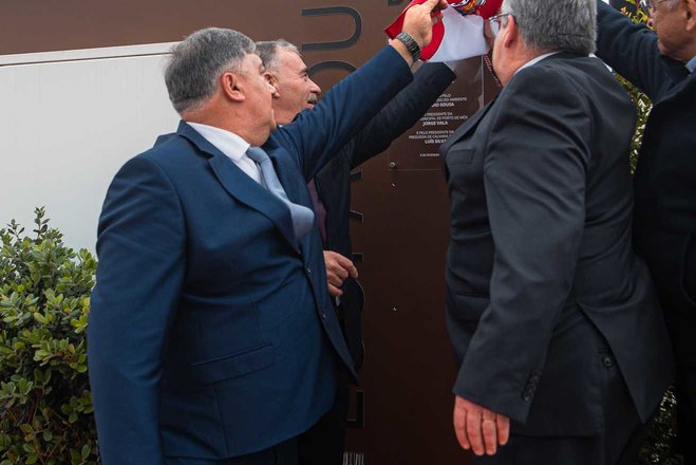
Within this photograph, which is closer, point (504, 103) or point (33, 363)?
point (504, 103)

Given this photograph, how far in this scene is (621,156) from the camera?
1.93m

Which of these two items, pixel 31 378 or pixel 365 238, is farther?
pixel 365 238

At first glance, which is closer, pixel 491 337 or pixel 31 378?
pixel 491 337

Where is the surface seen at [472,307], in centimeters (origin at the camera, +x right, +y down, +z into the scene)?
(33, 19, 190)

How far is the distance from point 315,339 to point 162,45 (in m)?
2.26

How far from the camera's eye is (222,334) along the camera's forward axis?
1.96 metres

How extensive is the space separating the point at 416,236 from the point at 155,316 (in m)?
2.04

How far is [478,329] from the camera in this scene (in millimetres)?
1714

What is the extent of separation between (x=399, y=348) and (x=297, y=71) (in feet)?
4.90

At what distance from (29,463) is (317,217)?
1545mm

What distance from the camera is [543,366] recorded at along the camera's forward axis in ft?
5.67

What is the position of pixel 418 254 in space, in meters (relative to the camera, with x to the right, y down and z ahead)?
(0.36, 0.11, 3.65)

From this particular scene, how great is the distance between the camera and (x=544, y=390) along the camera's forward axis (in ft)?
5.82

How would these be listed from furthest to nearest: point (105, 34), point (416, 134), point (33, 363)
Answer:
1. point (105, 34)
2. point (416, 134)
3. point (33, 363)

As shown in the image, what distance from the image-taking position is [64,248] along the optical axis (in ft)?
10.9

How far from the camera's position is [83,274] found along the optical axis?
10.3 ft

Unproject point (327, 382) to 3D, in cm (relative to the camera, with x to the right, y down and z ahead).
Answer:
(-6, 46, 224)

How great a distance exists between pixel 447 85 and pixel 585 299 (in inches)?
60.1

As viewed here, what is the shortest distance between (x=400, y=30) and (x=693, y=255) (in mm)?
1574

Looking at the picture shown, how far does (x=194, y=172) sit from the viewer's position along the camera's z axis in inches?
77.9

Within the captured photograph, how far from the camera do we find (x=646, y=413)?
188 cm

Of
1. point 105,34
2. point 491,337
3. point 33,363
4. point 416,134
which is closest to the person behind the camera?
point 491,337
